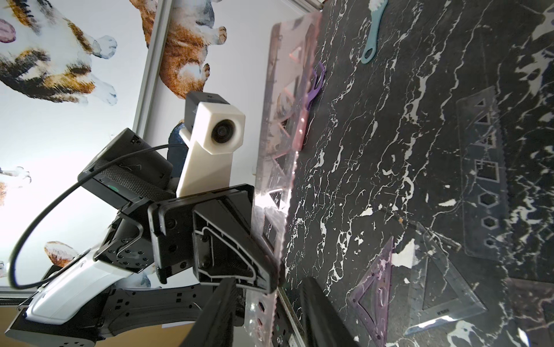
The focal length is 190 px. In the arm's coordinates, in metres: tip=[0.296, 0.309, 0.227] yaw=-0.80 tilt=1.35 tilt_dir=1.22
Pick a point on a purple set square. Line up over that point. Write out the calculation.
Purple set square: at (374, 285)
Spot straight below the gripper: (477, 304)
Offset right in the picture: about -0.099 m
Offset up in the picture: about 0.024 m
Picture right, in the arm's axes = (cos(yaw), sin(yaw)) = (cos(-0.80), sin(-0.80)) = (0.697, -0.717)
Picture up, in the arm's axes = (-sin(yaw), cos(yaw)) = (0.717, 0.697)
Move = offset right * picture right + offset up * picture up = -0.099 * (0.697, -0.717) + 0.024 * (0.717, 0.697) = (-0.052, 0.088) m
Goal = tip + move = (0.296, 0.309) + (-0.052, 0.088) = (0.244, 0.397) m
Distance to move = sqrt((-0.052)^2 + 0.088^2) = 0.102 m
Lined up before moving (within 0.02 m)? 0.102 >= 0.02, so no
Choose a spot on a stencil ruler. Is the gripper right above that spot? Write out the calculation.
Stencil ruler: at (482, 180)
Spot straight below the gripper: (477, 304)
Offset right in the picture: about 0.052 m
Offset up in the picture: about 0.096 m
Picture right, in the arm's axes = (cos(yaw), sin(yaw)) = (cos(-0.80), sin(-0.80)) = (0.697, -0.717)
Picture up, in the arm's axes = (-sin(yaw), cos(yaw)) = (0.717, 0.697)
Move = offset right * picture right + offset up * picture up = 0.052 * (0.697, -0.717) + 0.096 * (0.717, 0.697) = (0.105, 0.030) m
Goal = tip + move = (0.296, 0.309) + (0.105, 0.030) = (0.401, 0.339) m
Distance to move = sqrt(0.105^2 + 0.030^2) = 0.109 m
Lined up (within 0.02 m)? 0.109 >= 0.02, so no
